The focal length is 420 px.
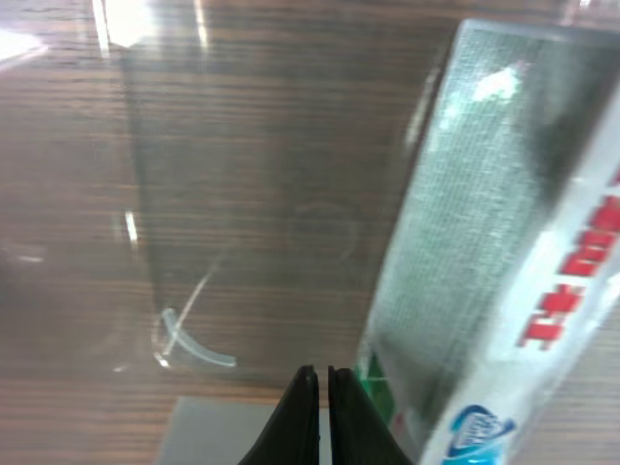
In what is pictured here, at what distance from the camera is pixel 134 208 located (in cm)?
13.0

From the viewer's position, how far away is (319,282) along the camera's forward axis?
13.9cm

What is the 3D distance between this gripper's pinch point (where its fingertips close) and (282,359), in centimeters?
6.3

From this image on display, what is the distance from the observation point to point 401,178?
0.399 ft

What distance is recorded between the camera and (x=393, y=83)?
0.110 metres

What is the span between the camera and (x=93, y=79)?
0.114 metres

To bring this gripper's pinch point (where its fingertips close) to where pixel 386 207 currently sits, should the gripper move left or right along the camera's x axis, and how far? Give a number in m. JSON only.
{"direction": "right", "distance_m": 0.018}

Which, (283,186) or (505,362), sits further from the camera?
(283,186)

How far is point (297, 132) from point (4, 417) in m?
0.166

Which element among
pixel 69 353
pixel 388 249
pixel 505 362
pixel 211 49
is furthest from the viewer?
pixel 69 353

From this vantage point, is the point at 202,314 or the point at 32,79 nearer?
the point at 32,79

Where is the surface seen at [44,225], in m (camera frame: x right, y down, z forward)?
(-0.082, -0.002, 0.134)

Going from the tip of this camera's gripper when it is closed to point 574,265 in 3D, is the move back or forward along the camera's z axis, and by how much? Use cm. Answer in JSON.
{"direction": "back", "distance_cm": 2.1}

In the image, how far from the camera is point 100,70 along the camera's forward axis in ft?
0.369

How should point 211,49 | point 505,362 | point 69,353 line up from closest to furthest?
point 505,362 → point 211,49 → point 69,353

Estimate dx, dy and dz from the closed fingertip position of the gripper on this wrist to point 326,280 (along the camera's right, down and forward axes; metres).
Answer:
(0.000, -0.019, 0.044)

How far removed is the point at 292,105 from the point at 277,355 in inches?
3.51

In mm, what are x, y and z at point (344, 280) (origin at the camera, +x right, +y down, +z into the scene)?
(12, 16, 138)

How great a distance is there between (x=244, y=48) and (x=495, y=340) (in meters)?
0.091

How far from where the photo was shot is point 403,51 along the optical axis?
0.348 ft

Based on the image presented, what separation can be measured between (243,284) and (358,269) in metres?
0.038

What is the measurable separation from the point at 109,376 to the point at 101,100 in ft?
0.336

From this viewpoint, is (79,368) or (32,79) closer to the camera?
(32,79)

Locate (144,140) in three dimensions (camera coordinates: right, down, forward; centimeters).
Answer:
(-4.6, -2.6, 12.0)

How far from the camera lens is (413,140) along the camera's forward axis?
11.6cm

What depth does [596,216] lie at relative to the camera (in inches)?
2.74
